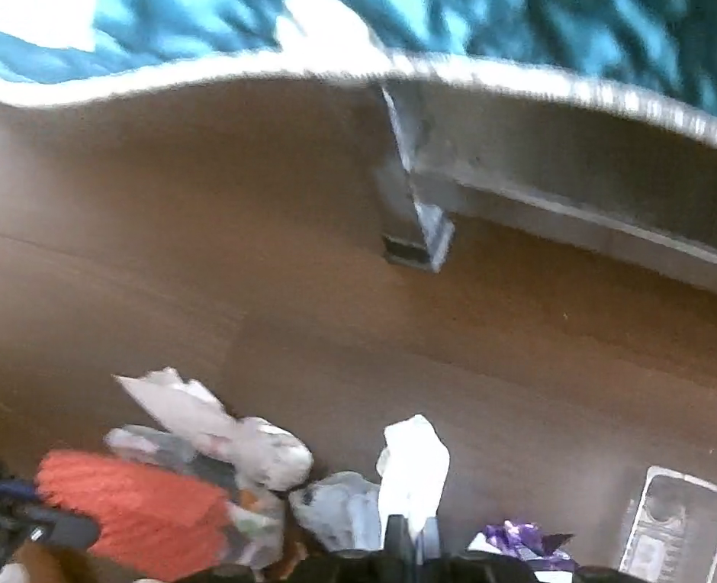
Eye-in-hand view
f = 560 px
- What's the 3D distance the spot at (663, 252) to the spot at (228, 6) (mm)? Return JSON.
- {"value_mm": 214}
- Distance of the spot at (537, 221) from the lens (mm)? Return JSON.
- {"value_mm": 270}
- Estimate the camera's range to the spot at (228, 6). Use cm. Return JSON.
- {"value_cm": 15.0}
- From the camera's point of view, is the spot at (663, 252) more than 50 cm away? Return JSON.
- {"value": false}
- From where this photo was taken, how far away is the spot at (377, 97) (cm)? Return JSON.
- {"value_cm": 22.8}
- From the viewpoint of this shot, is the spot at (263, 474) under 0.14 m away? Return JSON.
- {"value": false}
